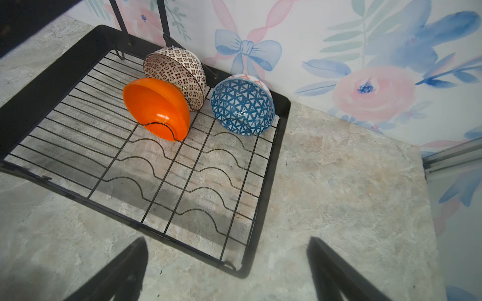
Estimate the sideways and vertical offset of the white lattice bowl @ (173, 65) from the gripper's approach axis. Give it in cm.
left: 8.0 cm, up: 8.1 cm
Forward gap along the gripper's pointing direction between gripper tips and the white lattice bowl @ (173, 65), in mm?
about 224 mm
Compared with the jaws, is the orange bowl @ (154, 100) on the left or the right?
left
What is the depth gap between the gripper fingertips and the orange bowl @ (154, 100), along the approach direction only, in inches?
about 9.1 in
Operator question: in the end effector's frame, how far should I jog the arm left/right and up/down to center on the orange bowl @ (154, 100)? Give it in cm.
left: 12.1 cm, up: 2.9 cm
